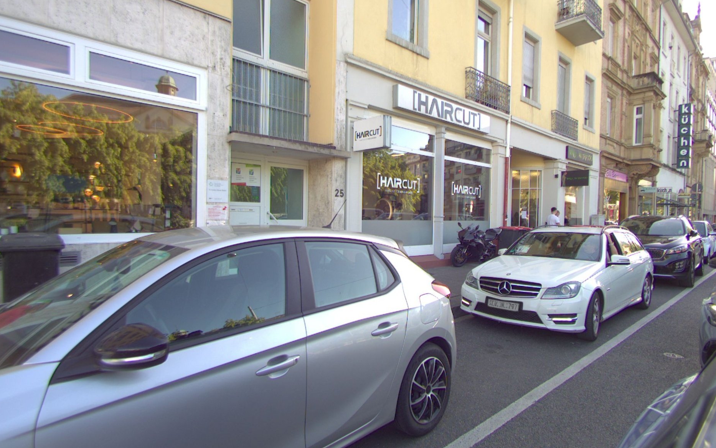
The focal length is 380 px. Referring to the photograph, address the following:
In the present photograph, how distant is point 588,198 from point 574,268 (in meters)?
15.0

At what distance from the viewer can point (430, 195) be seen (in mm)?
10394

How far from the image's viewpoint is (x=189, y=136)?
21.9 feet

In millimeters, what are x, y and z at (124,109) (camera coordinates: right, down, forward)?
(-3800, -1785, 6120)

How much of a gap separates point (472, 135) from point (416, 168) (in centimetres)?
230

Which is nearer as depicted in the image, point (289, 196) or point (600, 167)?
point (289, 196)

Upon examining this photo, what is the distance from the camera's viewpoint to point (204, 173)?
19.7ft

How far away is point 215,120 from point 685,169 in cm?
3878

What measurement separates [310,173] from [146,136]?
4.37m

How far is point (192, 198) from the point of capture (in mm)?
6280

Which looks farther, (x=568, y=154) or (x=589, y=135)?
(x=589, y=135)

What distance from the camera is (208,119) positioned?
5.97 m

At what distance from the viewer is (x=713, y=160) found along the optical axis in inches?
1717

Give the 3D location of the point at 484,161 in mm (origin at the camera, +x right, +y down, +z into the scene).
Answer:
(3880, -1854, 11766)

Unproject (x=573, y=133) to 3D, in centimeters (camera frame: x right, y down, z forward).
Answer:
(864, -351, 1538)

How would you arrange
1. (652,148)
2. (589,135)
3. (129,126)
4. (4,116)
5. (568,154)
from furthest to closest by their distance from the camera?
(652,148), (589,135), (568,154), (4,116), (129,126)

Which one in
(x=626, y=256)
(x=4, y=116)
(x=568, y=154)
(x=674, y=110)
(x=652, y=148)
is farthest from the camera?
(x=674, y=110)

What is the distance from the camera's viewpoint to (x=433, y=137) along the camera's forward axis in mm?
10290

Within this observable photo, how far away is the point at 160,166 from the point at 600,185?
18761mm

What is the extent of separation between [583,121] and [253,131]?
15.7 m

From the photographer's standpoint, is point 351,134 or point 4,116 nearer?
point 351,134

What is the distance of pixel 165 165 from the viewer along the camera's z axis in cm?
802

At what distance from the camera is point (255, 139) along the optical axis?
629 centimetres
